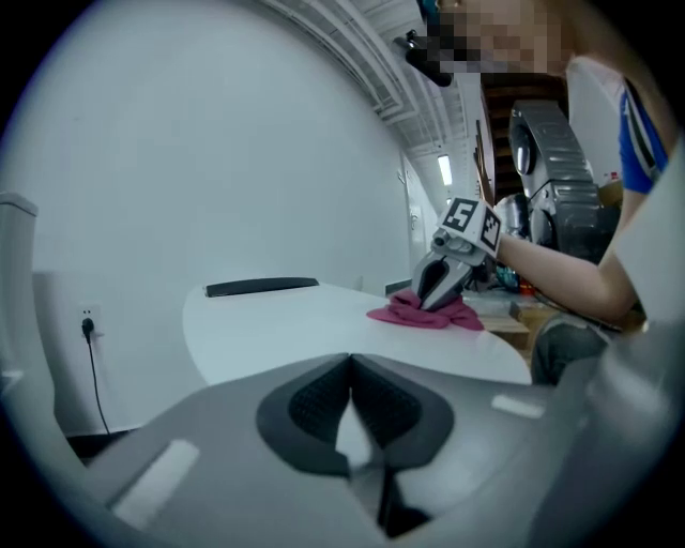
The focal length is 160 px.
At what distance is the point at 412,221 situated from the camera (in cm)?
230.5

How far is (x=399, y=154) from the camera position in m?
2.151

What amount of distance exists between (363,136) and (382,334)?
1.845m

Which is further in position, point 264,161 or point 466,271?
point 264,161

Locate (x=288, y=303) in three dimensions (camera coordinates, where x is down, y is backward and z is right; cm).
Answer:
(5.5, -28.9, -10.7)

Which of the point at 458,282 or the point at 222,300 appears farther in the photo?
the point at 222,300

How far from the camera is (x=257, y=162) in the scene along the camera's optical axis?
570 millimetres

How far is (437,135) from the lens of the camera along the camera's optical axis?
2.069 m

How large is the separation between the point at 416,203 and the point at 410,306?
2.975m

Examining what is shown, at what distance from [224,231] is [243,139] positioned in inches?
16.70

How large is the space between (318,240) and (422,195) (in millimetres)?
3177

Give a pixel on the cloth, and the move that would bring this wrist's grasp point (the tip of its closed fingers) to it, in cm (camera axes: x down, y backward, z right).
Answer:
(426, 317), offset (0.7, -9.7, 10.4)

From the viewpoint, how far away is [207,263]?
0.445 meters

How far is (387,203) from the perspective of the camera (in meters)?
1.637

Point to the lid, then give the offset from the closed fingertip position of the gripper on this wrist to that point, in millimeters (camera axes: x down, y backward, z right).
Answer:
[262,286], offset (-24, -244, -203)

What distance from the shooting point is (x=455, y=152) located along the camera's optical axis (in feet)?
7.969

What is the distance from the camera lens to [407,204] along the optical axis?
216.9 centimetres

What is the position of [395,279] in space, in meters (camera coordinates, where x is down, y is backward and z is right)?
(0.064, -1.717, 0.543)

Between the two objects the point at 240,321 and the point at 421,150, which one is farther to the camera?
the point at 421,150
